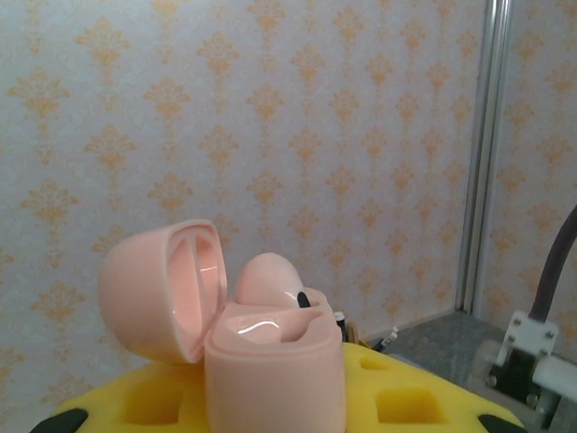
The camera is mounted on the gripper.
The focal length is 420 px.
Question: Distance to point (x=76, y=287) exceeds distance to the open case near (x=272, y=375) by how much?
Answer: 46 cm

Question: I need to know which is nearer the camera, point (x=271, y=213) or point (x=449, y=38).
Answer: Point (x=271, y=213)

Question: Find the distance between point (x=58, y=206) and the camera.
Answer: 49 cm

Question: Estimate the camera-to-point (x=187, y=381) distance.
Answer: 7 cm

